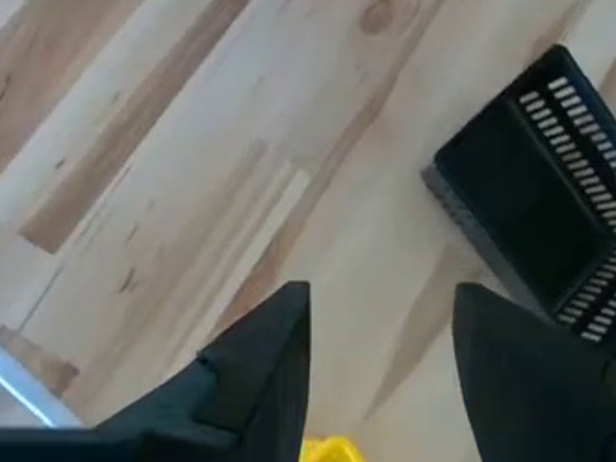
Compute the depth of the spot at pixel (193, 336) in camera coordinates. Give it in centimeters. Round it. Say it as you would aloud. Thirty-three centimetres
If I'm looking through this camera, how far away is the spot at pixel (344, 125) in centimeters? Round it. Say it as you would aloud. Thirty-six centimetres
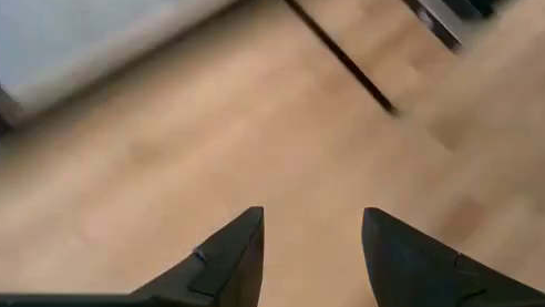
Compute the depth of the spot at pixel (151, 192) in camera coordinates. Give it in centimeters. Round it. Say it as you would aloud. Thirty-six centimetres
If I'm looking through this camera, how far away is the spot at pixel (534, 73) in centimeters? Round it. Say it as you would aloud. Forty-five centimetres
